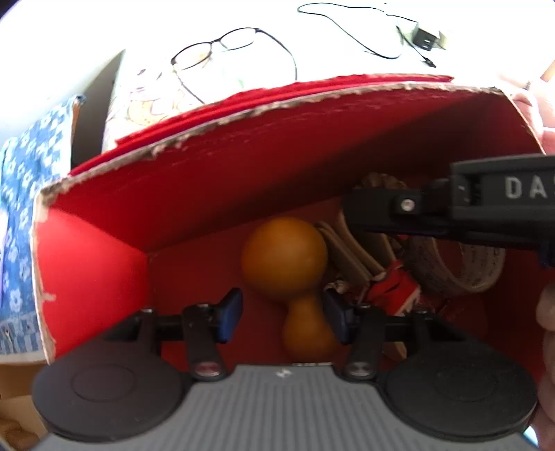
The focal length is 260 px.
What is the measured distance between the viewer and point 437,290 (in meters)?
0.17

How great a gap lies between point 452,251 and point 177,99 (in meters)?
0.35

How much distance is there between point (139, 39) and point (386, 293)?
551mm

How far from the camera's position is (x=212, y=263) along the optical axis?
0.20 metres

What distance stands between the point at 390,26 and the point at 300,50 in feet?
0.74

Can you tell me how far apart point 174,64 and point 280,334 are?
36.2 centimetres

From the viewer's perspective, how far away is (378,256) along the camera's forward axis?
0.17 m

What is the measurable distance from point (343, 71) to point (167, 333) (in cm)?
34.2

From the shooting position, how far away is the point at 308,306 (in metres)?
0.17

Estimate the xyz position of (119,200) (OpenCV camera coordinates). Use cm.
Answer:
(-8.9, -1.6, 11.7)

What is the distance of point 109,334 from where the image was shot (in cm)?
6.6

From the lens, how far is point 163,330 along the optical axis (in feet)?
0.28

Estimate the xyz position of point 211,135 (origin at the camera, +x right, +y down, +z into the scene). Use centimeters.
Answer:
(-3.2, -4.0, 10.1)

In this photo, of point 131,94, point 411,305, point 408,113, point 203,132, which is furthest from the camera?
point 131,94

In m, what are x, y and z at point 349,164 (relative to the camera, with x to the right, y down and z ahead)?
(0.044, -0.046, 0.172)

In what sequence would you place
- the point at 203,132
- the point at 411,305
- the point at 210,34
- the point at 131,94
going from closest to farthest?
the point at 203,132
the point at 411,305
the point at 131,94
the point at 210,34

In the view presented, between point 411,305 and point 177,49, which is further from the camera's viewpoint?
point 177,49

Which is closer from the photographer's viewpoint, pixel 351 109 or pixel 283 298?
pixel 351 109

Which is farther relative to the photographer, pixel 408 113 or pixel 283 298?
pixel 283 298

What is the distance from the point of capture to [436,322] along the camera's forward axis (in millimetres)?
80

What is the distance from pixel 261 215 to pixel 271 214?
10mm

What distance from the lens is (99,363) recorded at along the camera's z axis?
0.05 m

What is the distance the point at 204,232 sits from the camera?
0.20m
